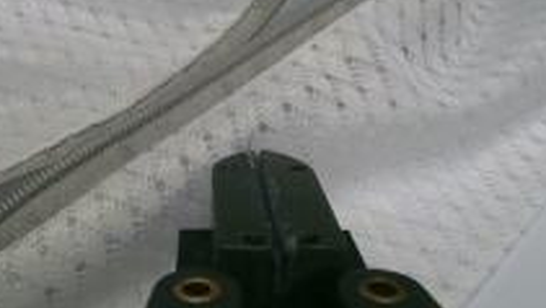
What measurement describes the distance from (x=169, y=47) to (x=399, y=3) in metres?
0.05

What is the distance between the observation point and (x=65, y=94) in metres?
0.11

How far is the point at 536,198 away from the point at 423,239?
4.5 cm

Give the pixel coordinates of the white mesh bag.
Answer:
(40, 24)

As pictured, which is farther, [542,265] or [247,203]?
[542,265]

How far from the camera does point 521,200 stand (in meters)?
0.14

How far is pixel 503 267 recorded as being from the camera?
136 mm

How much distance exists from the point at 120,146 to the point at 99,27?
4.3 cm

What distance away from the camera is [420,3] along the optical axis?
0.456 ft

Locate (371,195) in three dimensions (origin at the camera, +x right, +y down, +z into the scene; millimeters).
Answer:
(19, 8, 115)

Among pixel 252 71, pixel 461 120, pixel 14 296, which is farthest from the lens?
pixel 461 120

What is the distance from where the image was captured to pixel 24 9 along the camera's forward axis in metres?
0.13

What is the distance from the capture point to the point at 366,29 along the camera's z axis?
12.2 cm

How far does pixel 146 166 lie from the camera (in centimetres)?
9.5

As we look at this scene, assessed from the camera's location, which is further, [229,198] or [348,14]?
[348,14]

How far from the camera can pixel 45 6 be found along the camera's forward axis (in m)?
0.13

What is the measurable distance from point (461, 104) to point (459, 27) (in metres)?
0.03

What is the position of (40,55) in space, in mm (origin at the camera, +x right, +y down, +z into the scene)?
(-51, -22, 118)
